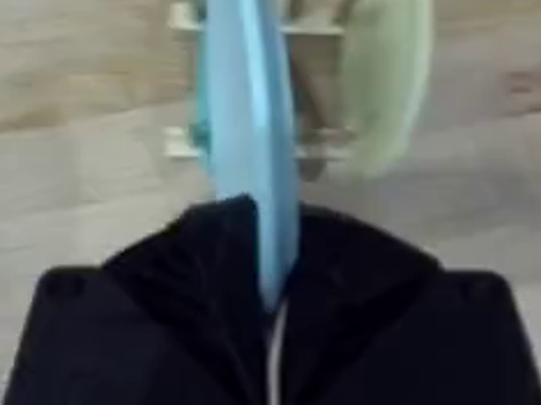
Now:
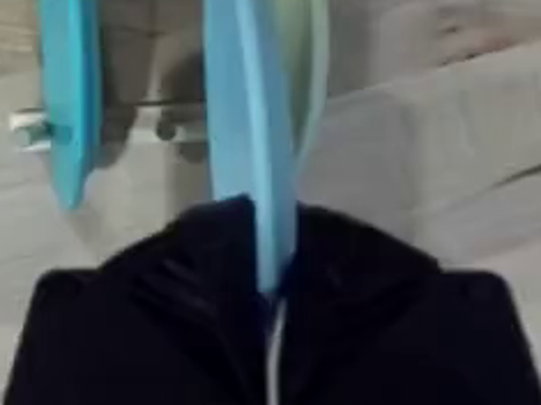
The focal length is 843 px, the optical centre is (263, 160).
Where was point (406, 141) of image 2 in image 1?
[483, 176]
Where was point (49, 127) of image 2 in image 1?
[200, 136]
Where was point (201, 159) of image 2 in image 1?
[309, 176]
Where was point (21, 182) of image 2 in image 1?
[169, 188]
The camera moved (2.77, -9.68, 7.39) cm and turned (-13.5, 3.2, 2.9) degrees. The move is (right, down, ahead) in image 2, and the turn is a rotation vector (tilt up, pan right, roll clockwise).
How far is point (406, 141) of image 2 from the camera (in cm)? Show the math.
Same point in image 1: (483, 176)
Lens distortion: small
Without the rotation = (483, 176) rotated by (13.5, -3.2, -2.9) degrees = (433, -35)
Disparity in y = -35 − 141 = -176 px
Pixels from centre = -35 − 160 = -195 px
Depth = (focal length × move down − pixels from centre × move ahead) / disparity = (843 × (-9.68) − (-195) × 7.39) / (-176) = (-8160.24 − (-1441.05)) / (-176) = -6719.19 / (-176) = 38.2 cm
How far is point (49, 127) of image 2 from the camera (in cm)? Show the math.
Same point in image 1: (200, 136)
Lens distortion: small
Without the rotation = (200, 136) rotated by (13.5, -3.2, -2.9) degrees = (143, -64)
Disparity in y = -64 − 127 = -191 px
Pixels from centre = -64 − 160 = -224 px
Depth = (focal length × move down − pixels from centre × move ahead) / disparity = (843 × (-9.68) − (-224) × 7.39) / (-191) = (-8160.24 − (-1655.36)) / (-191) = -6504.88 / (-191) = 34.1 cm
